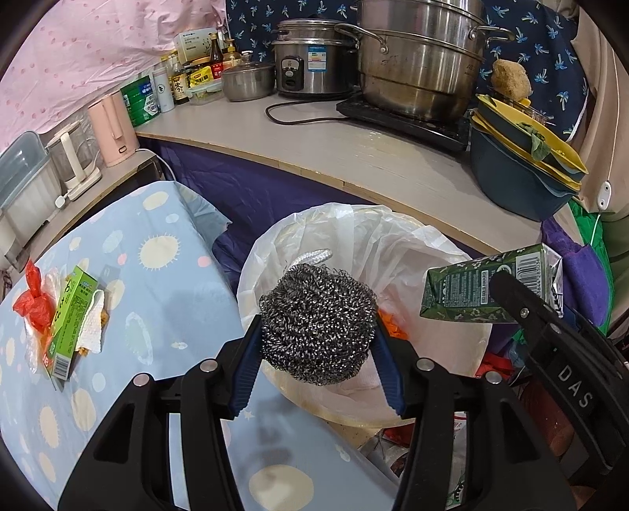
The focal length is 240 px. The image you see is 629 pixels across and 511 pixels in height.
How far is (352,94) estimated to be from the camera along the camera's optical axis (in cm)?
62.2

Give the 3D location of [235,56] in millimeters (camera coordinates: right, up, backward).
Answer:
(-332, 828, -710)

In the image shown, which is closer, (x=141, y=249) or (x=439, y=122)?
(x=141, y=249)

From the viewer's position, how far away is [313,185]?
35.9 centimetres

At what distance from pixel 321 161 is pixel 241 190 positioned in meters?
0.320

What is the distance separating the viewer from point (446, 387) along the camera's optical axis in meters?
0.059

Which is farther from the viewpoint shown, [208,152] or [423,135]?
[208,152]

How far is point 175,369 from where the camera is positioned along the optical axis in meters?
0.190

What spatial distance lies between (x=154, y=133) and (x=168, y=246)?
0.505 m

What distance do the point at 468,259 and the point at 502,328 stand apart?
388 millimetres

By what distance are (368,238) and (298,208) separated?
0.256 metres

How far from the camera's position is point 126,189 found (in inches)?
20.55

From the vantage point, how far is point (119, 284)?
241 mm

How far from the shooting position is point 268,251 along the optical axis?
23.9cm

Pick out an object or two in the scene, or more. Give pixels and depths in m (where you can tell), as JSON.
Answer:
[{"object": "green box", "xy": [70, 318]}, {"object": "steel wool scrubber", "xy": [317, 320], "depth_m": 0.097}, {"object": "white bag", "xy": [397, 243], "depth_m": 0.294}, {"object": "blue spotted tablecloth", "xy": [157, 275], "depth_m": 0.258}]

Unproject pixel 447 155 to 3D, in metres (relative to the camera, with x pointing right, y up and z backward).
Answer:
(0.258, 0.195, -0.393)

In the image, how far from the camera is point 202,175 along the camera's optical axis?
25.34 inches

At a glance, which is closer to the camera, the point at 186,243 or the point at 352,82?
the point at 186,243
